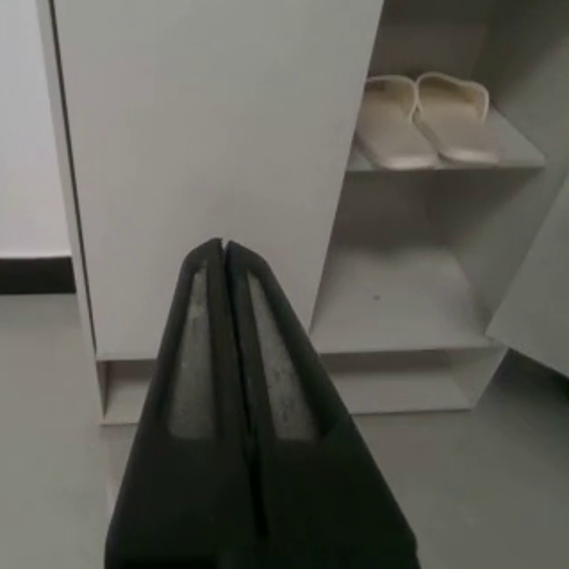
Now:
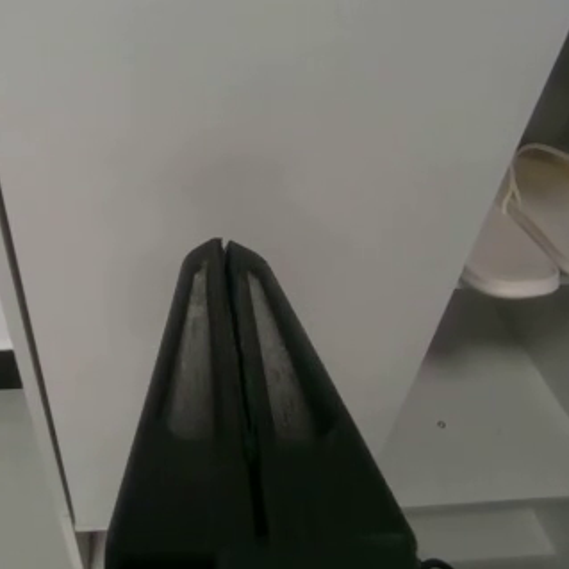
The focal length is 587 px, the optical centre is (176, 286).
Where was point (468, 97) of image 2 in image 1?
[339, 10]
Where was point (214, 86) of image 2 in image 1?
[188, 1]
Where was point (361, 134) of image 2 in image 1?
[277, 34]
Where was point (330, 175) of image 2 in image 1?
[261, 61]
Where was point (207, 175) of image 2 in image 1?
[186, 60]
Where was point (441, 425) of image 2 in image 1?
[375, 298]
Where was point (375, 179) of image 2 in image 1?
[289, 65]
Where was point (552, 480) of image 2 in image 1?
[455, 333]
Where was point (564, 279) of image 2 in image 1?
[442, 162]
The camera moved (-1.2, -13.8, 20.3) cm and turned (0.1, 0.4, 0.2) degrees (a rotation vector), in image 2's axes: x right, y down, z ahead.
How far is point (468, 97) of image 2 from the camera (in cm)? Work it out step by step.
Match in image 1: (339, 10)
Lens distortion: small
Without the rotation = (339, 10) rotated by (-0.1, -0.4, -0.2) degrees = (334, 11)
Parallax in x = 334 - 468 = -134 px
Pixels from centre = 334 - 176 = 158 px
Depth = (focal length * move right - pixels from centre * move ahead) / parallax = (587 * (-1.2) - 158 * 20.3) / (-134) = (-704.4 - 3207.4) / (-134) = -3911.8 / (-134) = 29.2 cm
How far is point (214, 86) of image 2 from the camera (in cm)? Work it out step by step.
Match in image 1: (188, 1)
Lens distortion: small
Without the rotation = (188, 1) rotated by (-0.1, -0.4, -0.2) degrees = (183, 2)
Parallax in y = 2 - 86 = -84 px
Pixels from centre = 2 - 286 = -284 px
Depth = (focal length * move down - pixels from centre * move ahead) / parallax = (587 * (-13.8) - (-284) * 20.3) / (-84) = (-8100.6 - (-5765.2)) / (-84) = -2335.4 / (-84) = 27.8 cm
